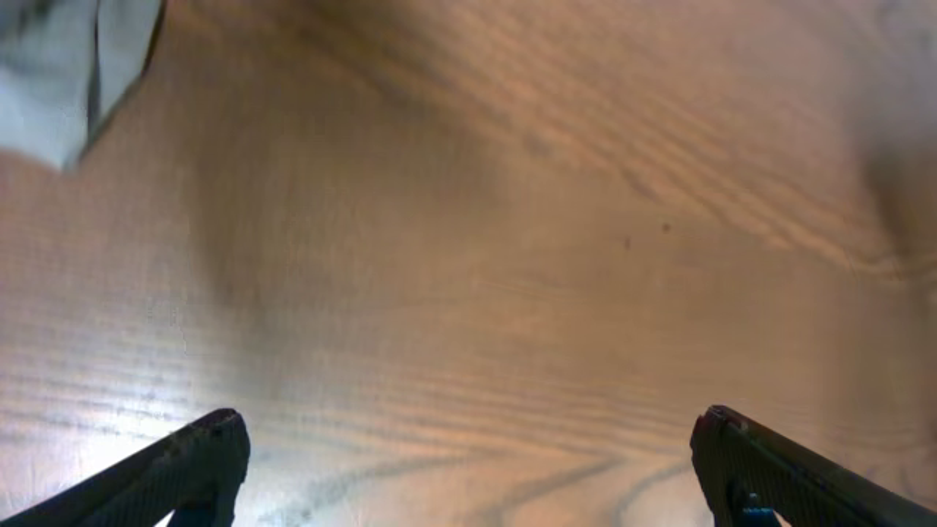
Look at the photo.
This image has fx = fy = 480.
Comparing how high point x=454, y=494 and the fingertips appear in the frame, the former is lower.
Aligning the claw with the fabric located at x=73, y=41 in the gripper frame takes 14.3 centimetres to the left and 6.9 centimetres up.
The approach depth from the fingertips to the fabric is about 11.6 centimetres.
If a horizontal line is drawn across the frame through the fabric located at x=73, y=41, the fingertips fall below it.
